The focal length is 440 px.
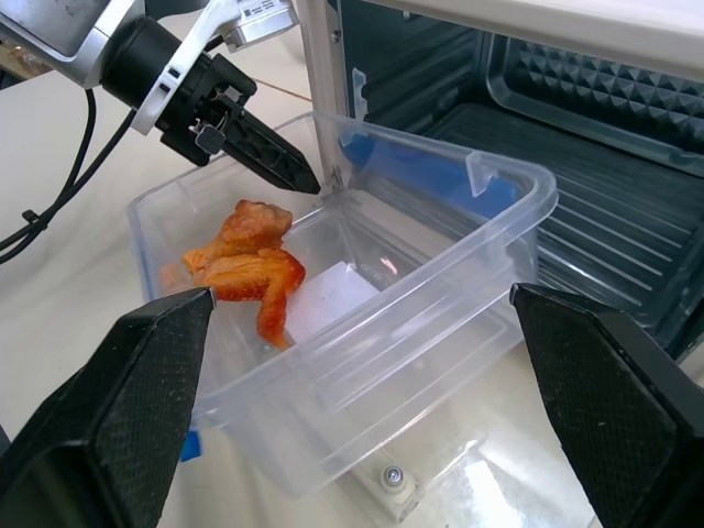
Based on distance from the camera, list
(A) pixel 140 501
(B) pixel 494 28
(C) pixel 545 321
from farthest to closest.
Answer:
(B) pixel 494 28 → (C) pixel 545 321 → (A) pixel 140 501

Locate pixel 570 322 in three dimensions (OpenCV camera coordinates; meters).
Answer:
(0.041, 0.011, 0.077)

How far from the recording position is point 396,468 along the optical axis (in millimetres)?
210

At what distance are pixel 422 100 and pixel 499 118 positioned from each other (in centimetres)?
8.3

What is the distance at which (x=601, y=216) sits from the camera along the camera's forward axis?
0.937 ft

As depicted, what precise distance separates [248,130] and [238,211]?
4.7 centimetres

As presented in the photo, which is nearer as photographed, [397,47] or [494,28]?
[494,28]

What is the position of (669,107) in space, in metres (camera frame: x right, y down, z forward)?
(0.234, -0.110, 0.306)

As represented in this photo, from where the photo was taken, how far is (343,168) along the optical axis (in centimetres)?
31.0

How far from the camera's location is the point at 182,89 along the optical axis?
0.215 m

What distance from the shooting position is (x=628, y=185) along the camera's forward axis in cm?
30.3

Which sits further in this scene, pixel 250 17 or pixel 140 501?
pixel 250 17

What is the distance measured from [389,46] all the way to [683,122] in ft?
0.709

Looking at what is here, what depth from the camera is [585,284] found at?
24.7 cm

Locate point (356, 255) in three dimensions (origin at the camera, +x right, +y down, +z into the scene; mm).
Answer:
(10, -4, 300)

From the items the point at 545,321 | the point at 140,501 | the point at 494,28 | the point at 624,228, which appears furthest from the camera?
the point at 624,228

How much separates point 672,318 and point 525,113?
222 millimetres

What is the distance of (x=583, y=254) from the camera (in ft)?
0.863

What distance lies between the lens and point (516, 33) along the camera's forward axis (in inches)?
6.73

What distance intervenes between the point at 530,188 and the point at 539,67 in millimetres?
251

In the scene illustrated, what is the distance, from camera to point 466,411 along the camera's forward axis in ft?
0.741

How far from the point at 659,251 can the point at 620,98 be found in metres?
0.139

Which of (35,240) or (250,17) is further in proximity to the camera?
(35,240)
